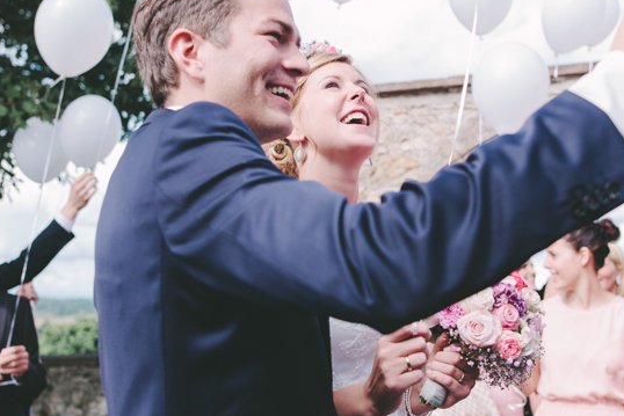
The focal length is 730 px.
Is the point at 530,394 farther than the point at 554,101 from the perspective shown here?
Yes

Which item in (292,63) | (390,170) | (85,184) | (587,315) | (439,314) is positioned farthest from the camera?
(390,170)

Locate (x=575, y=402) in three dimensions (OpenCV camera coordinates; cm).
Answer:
(142, 105, 385)

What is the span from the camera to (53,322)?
10.1m

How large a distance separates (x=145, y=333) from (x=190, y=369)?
0.09 meters

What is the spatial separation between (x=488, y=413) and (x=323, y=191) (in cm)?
336

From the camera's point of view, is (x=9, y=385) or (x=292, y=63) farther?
(x=9, y=385)

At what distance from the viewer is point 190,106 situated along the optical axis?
1.11m

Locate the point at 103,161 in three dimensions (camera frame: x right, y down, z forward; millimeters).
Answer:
(-1500, -337, 5373)

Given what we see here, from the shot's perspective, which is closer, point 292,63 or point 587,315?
point 292,63

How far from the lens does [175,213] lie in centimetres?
103

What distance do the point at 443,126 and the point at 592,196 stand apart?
27.5 ft

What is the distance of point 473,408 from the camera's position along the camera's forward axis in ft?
12.9

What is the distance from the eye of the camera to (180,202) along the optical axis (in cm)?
102

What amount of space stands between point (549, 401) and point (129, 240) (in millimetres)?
3403

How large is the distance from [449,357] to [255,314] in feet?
3.61

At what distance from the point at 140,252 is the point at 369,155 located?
1.25 meters

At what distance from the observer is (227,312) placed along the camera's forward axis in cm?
108

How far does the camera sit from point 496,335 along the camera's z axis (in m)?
2.10

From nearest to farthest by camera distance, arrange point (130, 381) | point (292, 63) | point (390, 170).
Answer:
point (130, 381)
point (292, 63)
point (390, 170)

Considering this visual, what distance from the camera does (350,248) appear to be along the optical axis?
35.1 inches

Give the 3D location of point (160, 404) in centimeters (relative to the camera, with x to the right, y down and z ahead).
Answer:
(-22, 28, 107)

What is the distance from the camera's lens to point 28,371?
4.08m
